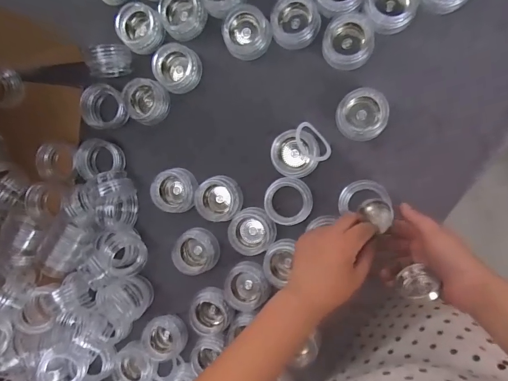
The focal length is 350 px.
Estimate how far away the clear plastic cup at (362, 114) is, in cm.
45.9
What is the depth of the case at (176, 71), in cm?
49.9
